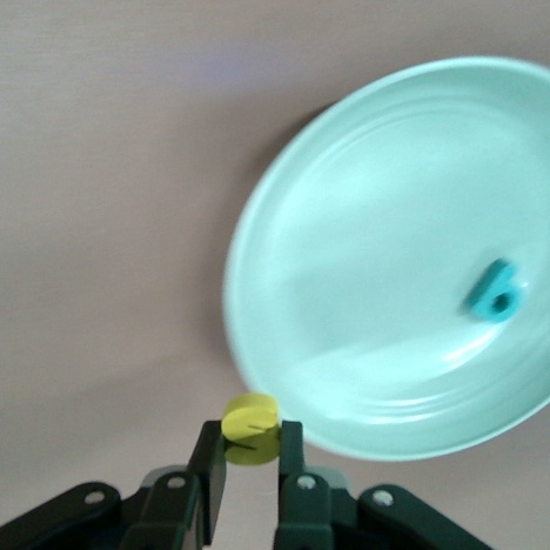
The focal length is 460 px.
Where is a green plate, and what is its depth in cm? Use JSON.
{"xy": [398, 235], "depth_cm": 21.7}
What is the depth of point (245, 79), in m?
0.186
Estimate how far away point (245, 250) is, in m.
0.193
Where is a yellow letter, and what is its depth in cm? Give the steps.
Position in the image: (250, 429)
Edge pixels: (250, 393), (250, 465)
Apparent span = 465 - 393 = 72 px
Physical span: about 2.4 cm
Distance from the camera = focal length * physical span / apparent span = 460 * 2.4 / 72 = 15.3 cm
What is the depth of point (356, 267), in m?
0.220
